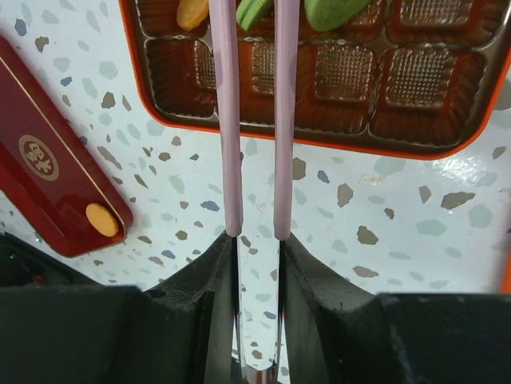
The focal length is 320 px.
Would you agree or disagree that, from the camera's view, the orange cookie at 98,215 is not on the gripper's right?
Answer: agree
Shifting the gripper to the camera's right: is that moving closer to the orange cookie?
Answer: no
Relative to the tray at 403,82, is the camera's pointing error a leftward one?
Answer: yes
